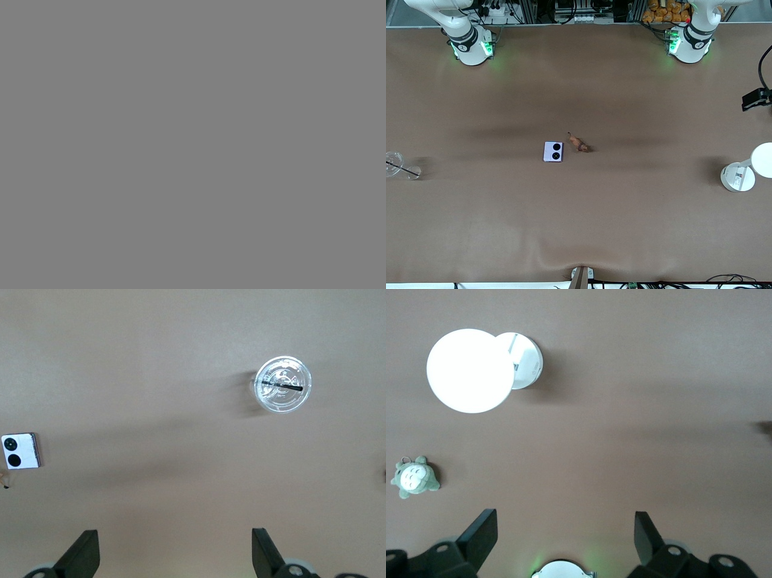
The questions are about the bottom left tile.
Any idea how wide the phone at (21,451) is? 8.1 cm
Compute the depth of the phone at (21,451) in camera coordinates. 61.3 cm
